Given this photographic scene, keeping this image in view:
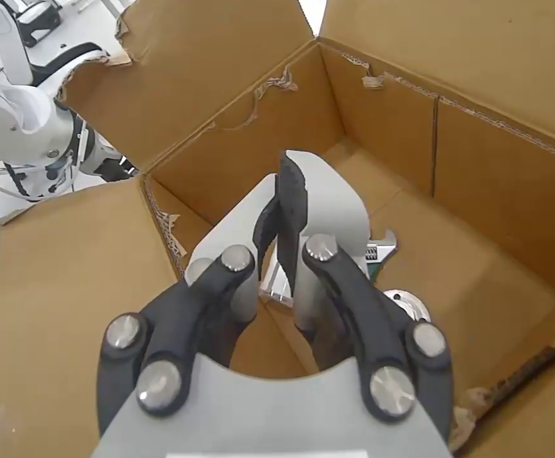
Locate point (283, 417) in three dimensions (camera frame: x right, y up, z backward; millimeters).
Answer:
(1, -33, -60)

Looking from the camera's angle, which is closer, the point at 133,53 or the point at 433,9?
the point at 433,9

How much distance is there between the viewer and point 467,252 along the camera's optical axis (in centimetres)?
30.3

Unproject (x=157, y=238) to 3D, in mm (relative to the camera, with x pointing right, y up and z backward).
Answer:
(-95, -7, -246)

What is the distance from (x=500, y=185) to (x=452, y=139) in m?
0.05

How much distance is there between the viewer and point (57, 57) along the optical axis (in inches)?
70.02

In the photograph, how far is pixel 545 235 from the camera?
0.22 metres

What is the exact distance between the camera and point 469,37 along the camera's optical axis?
7.03 inches

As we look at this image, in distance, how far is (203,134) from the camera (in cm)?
29.9

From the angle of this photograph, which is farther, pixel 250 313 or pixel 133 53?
pixel 133 53

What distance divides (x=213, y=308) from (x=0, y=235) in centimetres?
27.0

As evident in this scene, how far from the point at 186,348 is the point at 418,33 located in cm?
25.0

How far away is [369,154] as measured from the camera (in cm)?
39.2

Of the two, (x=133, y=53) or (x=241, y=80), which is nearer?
(x=133, y=53)

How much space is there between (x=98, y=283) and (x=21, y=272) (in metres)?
0.06

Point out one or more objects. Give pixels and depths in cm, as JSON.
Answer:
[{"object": "wrench", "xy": [382, 250], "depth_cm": 33.1}]

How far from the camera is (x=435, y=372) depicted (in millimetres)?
68

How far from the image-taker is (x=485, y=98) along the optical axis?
185 mm
